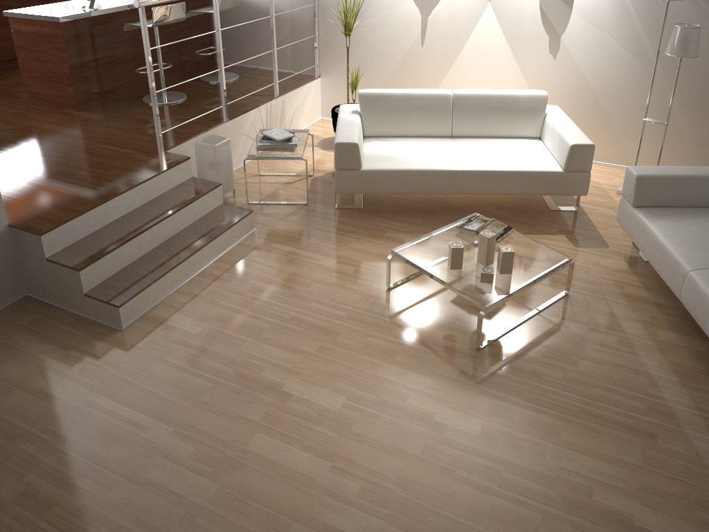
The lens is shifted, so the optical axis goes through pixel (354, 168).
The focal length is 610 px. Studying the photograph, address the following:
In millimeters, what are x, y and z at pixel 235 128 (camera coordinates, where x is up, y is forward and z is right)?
(336, 5040, -993)

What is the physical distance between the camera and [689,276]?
3.01m

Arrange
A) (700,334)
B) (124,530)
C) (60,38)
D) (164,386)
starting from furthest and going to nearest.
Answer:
(60,38) > (700,334) > (164,386) > (124,530)

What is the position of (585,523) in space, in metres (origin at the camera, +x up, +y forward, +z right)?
(-1.28, 2.19, 0.84)

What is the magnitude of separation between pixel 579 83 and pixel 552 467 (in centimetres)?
347

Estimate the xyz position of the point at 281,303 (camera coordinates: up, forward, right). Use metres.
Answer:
(-0.75, 3.41, -0.41)

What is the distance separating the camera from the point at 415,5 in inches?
216

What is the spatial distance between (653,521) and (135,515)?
6.20 ft

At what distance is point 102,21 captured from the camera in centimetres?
521

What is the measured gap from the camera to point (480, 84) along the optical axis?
5483 millimetres

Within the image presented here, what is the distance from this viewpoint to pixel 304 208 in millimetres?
4471

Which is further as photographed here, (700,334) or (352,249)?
(352,249)

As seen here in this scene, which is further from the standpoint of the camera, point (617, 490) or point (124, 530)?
point (617, 490)

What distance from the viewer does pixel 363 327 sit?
321cm

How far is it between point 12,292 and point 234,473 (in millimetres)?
1852

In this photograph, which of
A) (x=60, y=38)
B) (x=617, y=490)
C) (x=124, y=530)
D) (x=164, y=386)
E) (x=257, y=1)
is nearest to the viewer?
(x=124, y=530)

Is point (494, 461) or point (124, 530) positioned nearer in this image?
point (124, 530)

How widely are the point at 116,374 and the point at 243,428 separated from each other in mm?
736

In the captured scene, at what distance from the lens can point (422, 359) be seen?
2.98m

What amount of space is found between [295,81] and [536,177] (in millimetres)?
2756

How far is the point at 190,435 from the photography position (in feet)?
8.40

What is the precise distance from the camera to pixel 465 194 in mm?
4250

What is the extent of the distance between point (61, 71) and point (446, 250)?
3.60m
